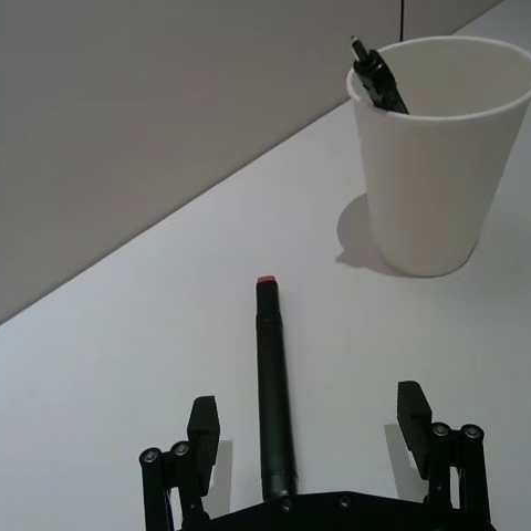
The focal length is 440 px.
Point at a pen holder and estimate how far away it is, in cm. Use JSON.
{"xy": [444, 156], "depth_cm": 19.4}
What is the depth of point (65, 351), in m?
0.271
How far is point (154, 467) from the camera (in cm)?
14.7
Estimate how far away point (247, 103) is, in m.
0.354
